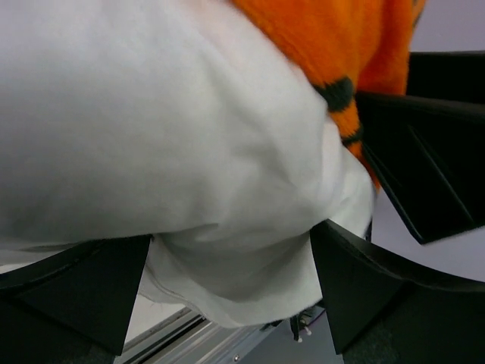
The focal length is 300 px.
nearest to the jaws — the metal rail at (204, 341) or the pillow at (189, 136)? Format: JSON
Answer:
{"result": "pillow"}
